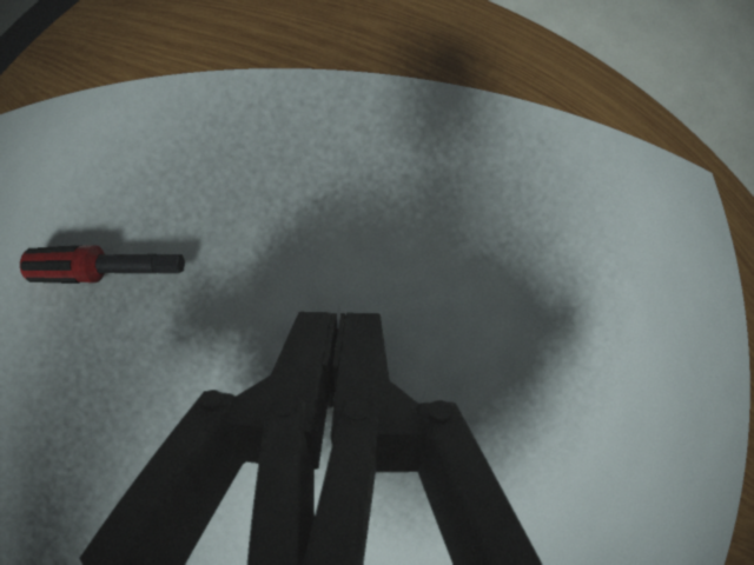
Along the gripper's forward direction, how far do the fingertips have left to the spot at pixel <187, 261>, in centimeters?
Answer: 2.0cm
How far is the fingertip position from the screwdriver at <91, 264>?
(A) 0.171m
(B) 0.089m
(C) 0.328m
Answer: (B) 0.089m
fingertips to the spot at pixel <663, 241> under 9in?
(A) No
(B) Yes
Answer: (B) Yes
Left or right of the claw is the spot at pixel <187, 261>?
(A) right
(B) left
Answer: (B) left
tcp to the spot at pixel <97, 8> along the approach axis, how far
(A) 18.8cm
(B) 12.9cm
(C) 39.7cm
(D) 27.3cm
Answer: (A) 18.8cm
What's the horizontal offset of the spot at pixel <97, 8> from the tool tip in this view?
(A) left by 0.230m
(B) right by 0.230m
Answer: (A) left by 0.230m
